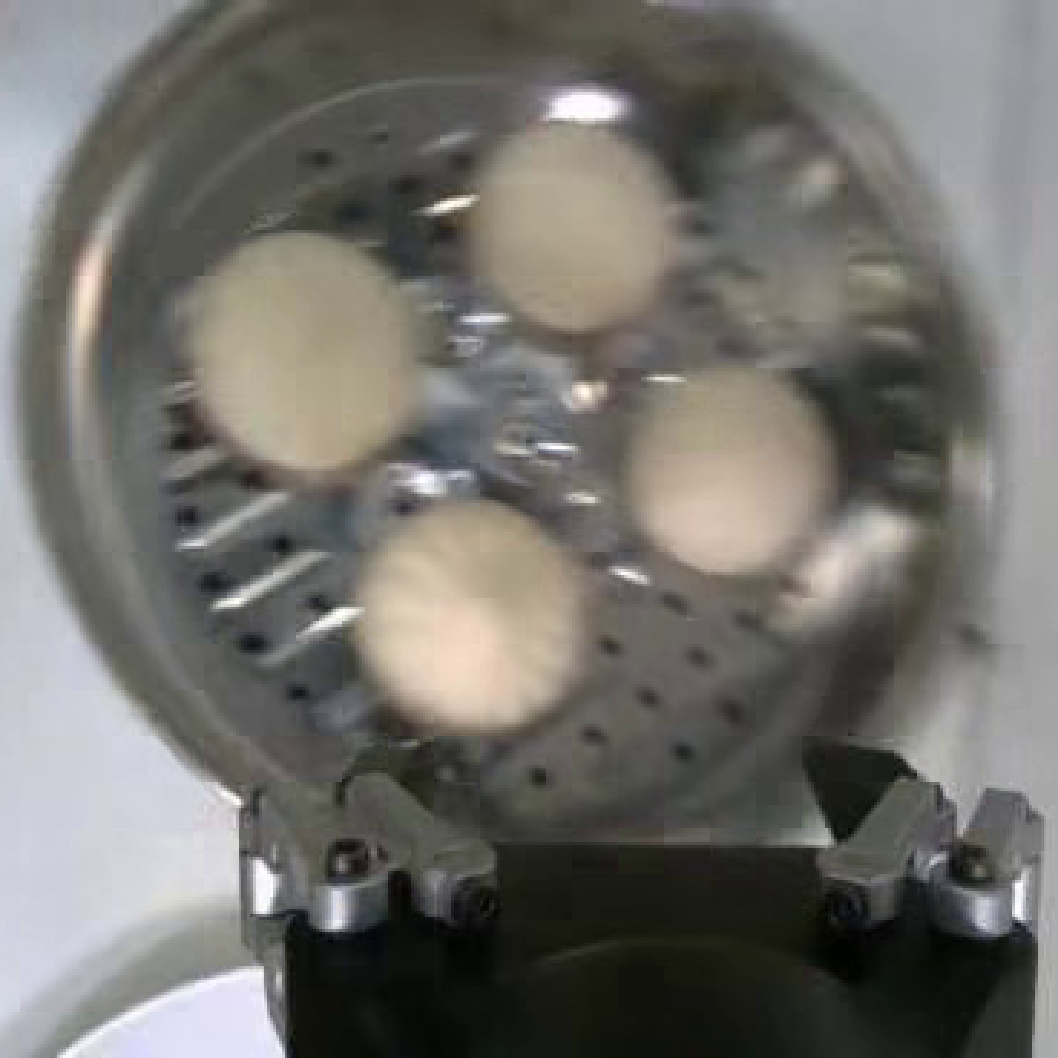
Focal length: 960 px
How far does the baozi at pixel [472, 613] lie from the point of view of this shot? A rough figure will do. about 309 millimetres
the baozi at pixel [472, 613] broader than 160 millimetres no
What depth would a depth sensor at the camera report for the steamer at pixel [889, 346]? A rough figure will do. about 336 millimetres
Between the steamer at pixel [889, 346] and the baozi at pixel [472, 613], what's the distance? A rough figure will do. about 173 millimetres
